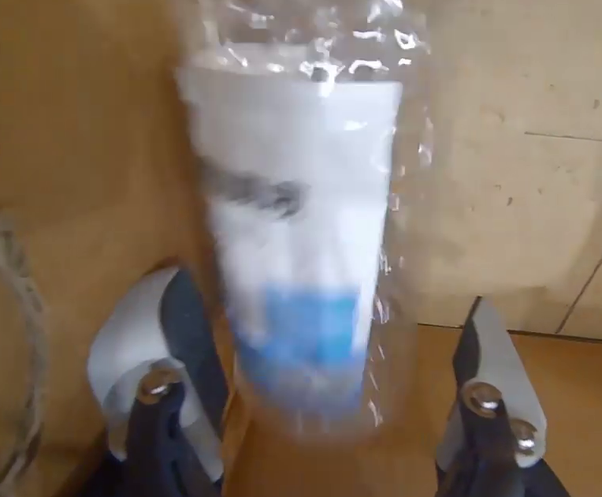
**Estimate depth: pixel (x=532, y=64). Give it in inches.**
8.0

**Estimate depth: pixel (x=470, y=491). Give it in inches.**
2.4

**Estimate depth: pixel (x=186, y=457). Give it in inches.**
2.9

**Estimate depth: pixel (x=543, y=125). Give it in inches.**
8.6

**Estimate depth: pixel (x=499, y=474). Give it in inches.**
2.5

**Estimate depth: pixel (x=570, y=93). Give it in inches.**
8.3

